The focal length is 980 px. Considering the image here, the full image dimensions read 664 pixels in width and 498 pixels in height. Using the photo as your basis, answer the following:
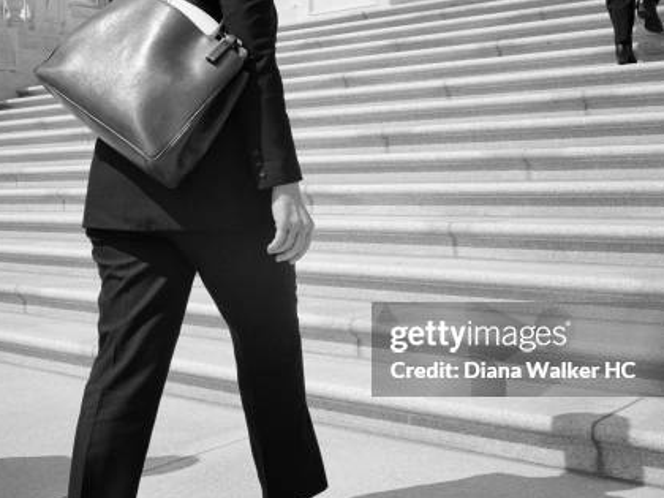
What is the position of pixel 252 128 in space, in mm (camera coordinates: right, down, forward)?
(-171, -257, 2086)

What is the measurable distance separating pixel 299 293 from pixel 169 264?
283cm

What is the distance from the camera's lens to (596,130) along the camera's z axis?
566cm

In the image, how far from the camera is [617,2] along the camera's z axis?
258 inches

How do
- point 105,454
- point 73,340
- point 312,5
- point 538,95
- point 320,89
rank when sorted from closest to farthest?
1. point 105,454
2. point 73,340
3. point 538,95
4. point 320,89
5. point 312,5

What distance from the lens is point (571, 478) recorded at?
3042 millimetres

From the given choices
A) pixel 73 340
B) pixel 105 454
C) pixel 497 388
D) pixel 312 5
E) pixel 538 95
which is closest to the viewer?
pixel 105 454

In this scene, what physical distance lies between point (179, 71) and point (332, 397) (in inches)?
75.2

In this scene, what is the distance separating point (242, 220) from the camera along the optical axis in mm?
2110

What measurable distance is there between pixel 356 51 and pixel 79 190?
120 inches

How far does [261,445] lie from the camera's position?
2377mm

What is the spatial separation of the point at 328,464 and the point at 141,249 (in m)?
1.36

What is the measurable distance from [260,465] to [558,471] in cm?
114

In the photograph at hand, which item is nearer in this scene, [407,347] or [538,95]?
[407,347]

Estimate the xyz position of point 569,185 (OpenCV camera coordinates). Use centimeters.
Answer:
(119, -32, 494)

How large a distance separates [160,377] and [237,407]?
6.19 ft

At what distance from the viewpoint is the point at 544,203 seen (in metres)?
5.05

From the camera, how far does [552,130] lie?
19.0 ft

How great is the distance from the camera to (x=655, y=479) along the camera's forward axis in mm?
2959

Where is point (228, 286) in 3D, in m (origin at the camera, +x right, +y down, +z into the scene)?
(-0.23, 0.08, 2.17)

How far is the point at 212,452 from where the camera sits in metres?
3.34

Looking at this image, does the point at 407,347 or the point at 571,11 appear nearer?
the point at 407,347

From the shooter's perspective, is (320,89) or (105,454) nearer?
(105,454)
